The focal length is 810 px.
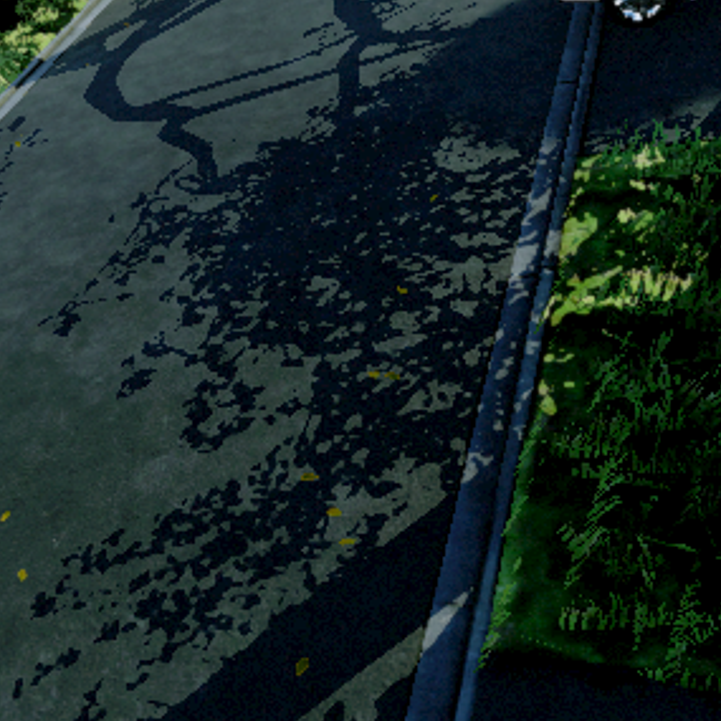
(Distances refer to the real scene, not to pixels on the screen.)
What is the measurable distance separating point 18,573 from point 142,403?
1561 mm

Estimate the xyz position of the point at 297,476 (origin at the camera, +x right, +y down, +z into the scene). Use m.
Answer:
(-0.41, 0.75, 5.05)

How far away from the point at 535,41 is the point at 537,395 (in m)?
4.90

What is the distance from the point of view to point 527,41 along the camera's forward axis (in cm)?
894

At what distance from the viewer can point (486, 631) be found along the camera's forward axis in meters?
4.03

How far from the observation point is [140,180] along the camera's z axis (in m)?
8.43

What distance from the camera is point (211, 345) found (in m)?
6.22

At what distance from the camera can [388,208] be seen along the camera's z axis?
7.17 meters

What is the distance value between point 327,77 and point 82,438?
521 cm

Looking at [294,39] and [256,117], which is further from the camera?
[294,39]

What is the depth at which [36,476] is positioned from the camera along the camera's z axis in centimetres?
545

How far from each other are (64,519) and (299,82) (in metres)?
5.86

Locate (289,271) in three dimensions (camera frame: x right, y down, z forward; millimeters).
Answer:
(-599, -651, 6753)

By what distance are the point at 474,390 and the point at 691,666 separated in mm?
2241

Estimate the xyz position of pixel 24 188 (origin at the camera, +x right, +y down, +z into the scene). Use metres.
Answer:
(-3.61, -1.76, 8.87)

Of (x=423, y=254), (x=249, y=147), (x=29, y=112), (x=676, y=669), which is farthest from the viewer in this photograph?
(x=29, y=112)

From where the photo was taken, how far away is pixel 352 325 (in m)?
6.09

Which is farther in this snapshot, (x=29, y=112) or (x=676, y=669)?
(x=29, y=112)

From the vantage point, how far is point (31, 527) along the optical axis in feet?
16.7

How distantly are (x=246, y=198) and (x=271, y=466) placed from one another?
3.37 metres

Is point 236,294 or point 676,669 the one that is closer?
point 676,669

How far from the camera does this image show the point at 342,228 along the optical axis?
7070mm

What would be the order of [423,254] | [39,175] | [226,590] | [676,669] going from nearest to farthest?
[676,669] → [226,590] → [423,254] → [39,175]
